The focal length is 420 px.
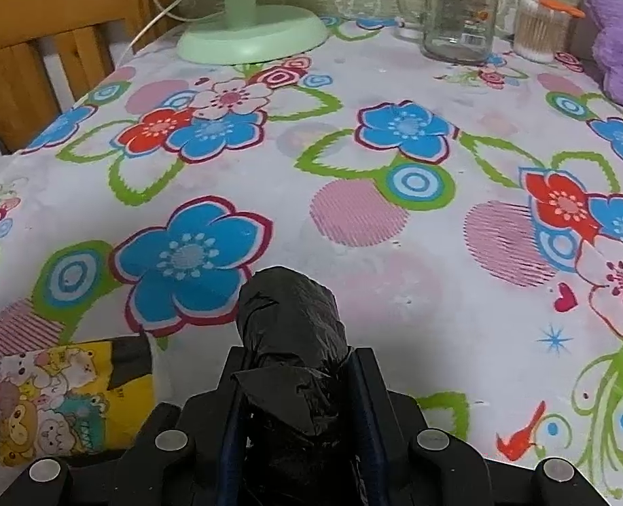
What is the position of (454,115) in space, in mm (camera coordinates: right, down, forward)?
(113, -109, 306)

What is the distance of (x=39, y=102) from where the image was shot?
641 millimetres

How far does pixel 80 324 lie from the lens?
0.598 feet

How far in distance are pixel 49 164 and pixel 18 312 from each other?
150mm

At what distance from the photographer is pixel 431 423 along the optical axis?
5.84 inches

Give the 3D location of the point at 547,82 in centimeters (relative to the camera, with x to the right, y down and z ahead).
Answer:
(24.9, -17.9, 36.4)

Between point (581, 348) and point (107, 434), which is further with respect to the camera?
point (581, 348)

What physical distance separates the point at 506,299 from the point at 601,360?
59mm

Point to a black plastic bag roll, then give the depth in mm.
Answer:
[292, 387], 100 mm

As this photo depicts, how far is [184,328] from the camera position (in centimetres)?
18.1

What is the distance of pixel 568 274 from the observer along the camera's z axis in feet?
0.638

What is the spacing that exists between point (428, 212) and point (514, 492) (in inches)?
7.03

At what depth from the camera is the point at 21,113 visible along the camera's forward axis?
661mm

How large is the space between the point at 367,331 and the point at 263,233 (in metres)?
0.078

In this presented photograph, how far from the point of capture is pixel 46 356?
0.144m

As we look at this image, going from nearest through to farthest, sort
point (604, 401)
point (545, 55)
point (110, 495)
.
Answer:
point (110, 495) → point (604, 401) → point (545, 55)

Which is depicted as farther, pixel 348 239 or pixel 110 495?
pixel 348 239

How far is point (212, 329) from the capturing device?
0.595ft

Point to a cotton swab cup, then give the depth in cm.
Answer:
(542, 26), 37.4 cm
